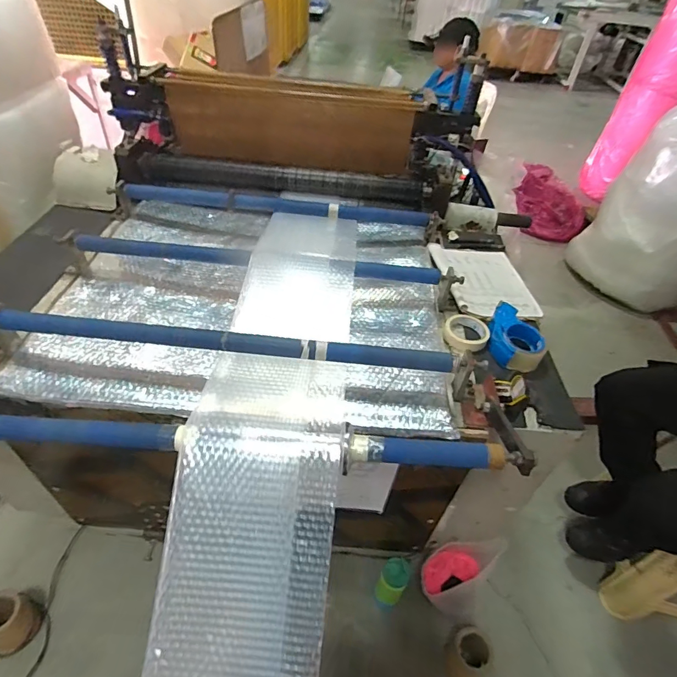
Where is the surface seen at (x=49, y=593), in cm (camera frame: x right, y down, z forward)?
(-80.4, 70.8, 117.0)

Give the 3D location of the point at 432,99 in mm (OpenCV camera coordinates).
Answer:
(259, -656, 1156)

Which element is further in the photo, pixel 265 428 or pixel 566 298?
pixel 566 298

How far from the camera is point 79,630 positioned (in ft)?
3.769

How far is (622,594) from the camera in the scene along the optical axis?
123.9 cm

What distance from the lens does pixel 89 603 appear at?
1.191m

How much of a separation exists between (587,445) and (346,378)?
96.3 cm

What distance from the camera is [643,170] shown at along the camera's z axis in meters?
2.064

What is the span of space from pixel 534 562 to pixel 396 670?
0.578 meters

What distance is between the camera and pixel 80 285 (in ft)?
3.140

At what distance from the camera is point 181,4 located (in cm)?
223.4

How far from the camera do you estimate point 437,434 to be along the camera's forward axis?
0.749m

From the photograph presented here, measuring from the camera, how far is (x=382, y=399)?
782 mm

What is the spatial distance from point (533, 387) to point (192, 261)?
0.852m

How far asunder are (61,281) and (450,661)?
1.315 metres

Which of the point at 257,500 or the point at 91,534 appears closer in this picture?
the point at 257,500

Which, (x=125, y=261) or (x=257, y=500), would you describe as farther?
(x=125, y=261)

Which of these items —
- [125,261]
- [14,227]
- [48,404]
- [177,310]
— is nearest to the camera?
[48,404]

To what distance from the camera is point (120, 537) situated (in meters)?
1.310

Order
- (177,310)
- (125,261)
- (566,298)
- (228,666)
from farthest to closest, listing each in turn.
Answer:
1. (566,298)
2. (125,261)
3. (177,310)
4. (228,666)

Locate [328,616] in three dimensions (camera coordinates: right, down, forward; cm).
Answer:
(-3.0, 82.0, 124.1)

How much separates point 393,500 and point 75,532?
99.7 centimetres

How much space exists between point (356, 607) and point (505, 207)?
178.0 centimetres
